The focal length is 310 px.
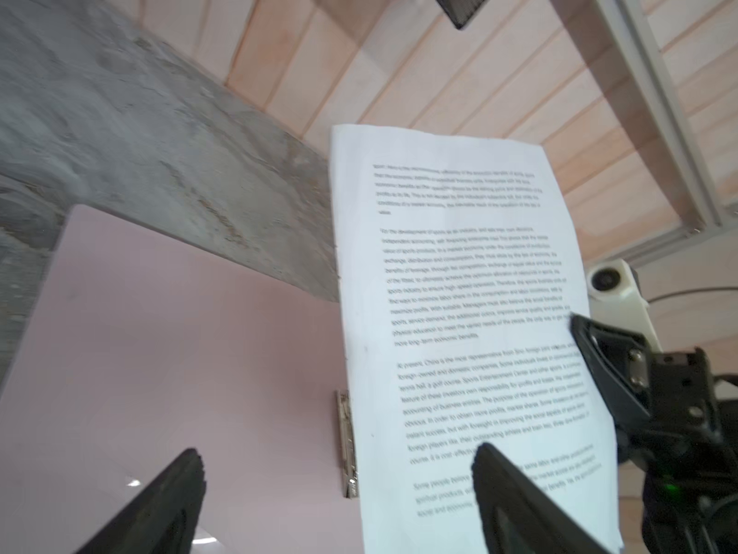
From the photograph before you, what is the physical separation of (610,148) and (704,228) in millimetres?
304

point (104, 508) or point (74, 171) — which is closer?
point (104, 508)

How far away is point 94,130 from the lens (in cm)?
28.3

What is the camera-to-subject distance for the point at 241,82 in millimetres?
470

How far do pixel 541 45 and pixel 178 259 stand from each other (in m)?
0.556

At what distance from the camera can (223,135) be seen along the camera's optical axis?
0.397 m

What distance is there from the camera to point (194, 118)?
376 millimetres

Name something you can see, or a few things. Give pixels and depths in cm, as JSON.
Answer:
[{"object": "sheet", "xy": [455, 287], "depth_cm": 20.9}]

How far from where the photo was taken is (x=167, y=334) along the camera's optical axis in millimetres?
252

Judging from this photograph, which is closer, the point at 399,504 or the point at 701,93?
the point at 399,504

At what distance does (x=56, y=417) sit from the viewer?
0.606ft

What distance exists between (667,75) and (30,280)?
0.748 meters

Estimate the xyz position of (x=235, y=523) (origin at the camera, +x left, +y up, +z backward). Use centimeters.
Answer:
(10.5, -18.1, -22.9)

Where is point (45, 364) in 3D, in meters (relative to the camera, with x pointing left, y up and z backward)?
(0.225, -0.057, -0.191)

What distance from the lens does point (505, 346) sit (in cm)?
21.4

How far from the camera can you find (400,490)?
0.161 meters

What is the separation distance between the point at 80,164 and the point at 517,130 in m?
0.622

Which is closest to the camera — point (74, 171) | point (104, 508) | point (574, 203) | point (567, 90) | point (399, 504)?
point (399, 504)
